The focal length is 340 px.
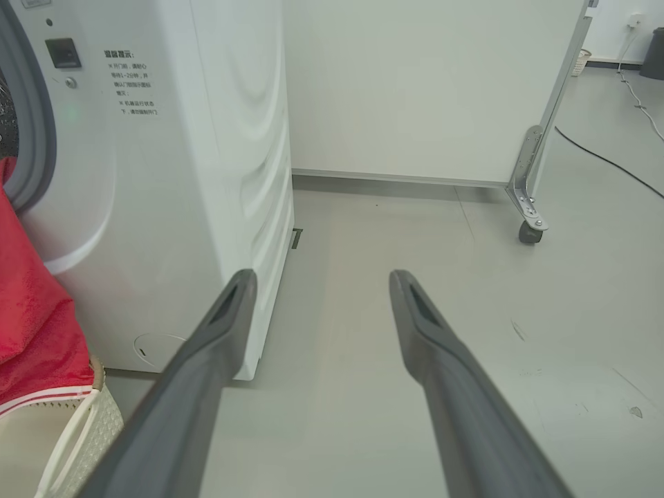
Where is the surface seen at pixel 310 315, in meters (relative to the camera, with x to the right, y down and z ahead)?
(-0.047, 0.130, 0.658)

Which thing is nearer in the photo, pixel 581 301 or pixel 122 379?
pixel 122 379

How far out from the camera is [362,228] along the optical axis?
2.992 feet

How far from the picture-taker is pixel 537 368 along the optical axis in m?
0.57

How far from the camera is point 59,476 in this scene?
28.8 centimetres

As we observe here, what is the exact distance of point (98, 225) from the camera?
0.34 meters

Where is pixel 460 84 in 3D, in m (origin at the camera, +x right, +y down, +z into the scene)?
(0.277, -0.361, 0.789)

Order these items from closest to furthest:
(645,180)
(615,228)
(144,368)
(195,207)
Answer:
(195,207) < (144,368) < (615,228) < (645,180)

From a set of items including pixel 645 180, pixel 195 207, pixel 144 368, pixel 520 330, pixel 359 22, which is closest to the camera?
pixel 195 207

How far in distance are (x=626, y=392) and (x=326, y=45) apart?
0.85 m

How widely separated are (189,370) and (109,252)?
35.3 cm

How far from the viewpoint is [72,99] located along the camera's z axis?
0.902 ft

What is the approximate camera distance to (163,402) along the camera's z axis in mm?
60

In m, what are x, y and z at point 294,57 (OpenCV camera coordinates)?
(-0.089, -0.429, 0.784)

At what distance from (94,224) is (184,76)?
19.3 cm

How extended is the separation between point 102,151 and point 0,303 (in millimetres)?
223

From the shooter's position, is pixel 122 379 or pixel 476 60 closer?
pixel 122 379

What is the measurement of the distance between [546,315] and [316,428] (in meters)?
0.49

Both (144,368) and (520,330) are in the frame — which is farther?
(520,330)

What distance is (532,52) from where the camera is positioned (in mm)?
743

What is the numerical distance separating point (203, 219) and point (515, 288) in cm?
65.3

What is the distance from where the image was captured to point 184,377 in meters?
0.07

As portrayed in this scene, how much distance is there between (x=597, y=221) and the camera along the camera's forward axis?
931mm
